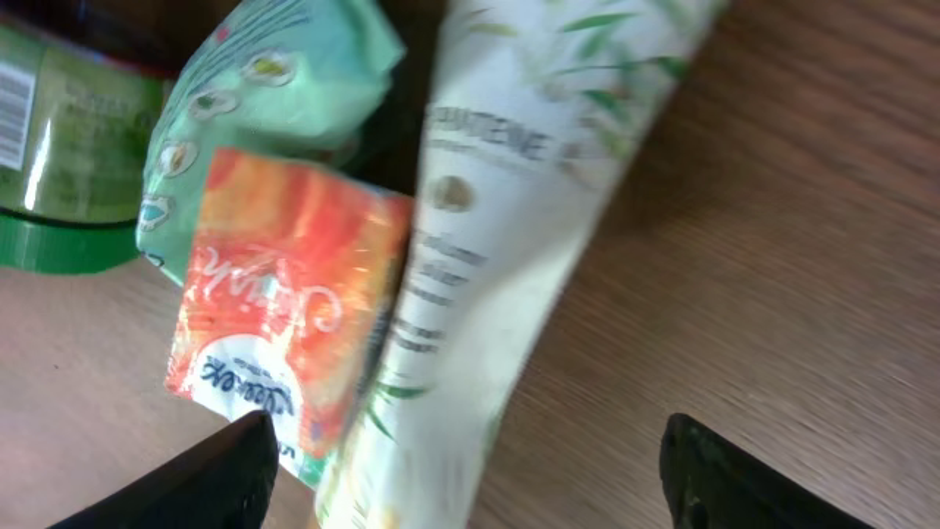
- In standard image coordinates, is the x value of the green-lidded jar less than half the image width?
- Yes
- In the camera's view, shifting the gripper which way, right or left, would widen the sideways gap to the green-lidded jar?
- Right
